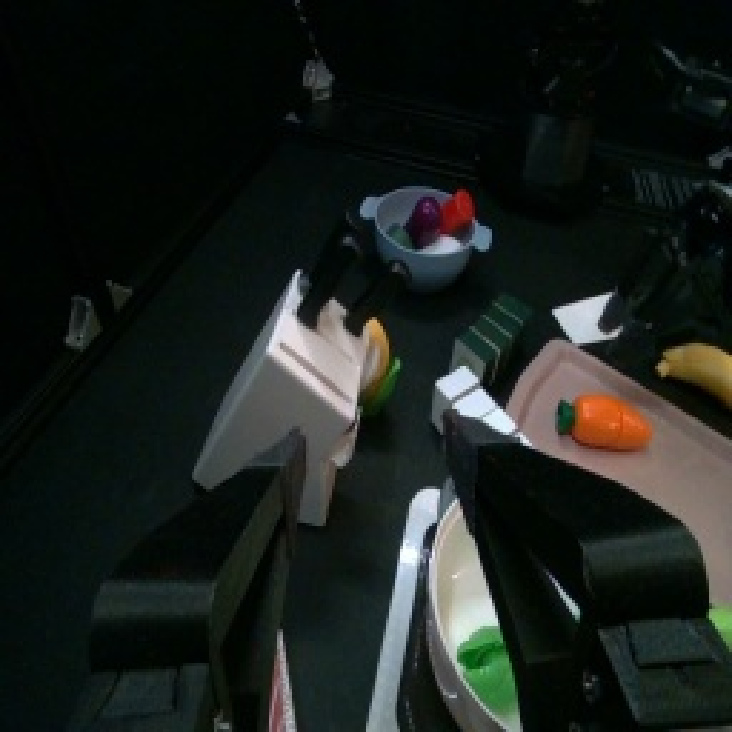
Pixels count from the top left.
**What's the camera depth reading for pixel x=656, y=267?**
roughly 37.8 centimeters

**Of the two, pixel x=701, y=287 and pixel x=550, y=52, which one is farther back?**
pixel x=550, y=52

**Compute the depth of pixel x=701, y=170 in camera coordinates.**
roughly 78.6 centimeters

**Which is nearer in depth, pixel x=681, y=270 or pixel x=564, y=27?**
pixel x=681, y=270

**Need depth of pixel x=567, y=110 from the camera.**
roughly 64.8 centimeters

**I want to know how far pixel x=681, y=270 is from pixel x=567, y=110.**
roughly 35.4 centimeters

